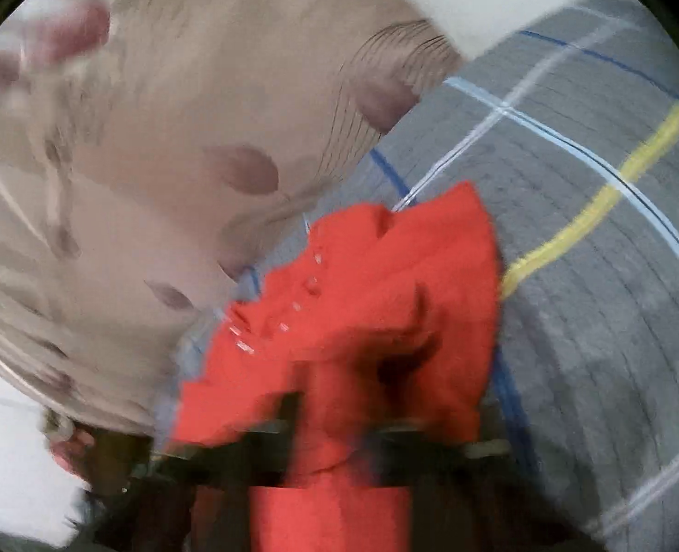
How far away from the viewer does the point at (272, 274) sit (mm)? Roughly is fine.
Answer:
278 mm
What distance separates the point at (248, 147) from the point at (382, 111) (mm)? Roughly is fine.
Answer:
135 mm
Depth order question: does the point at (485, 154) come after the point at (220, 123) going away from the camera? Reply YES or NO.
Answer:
NO
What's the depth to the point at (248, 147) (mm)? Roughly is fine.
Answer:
246 mm
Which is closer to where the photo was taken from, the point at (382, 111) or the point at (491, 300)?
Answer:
The point at (491, 300)
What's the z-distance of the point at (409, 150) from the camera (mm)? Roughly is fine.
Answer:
206 mm
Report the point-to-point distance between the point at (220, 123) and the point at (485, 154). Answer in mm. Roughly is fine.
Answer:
224 mm
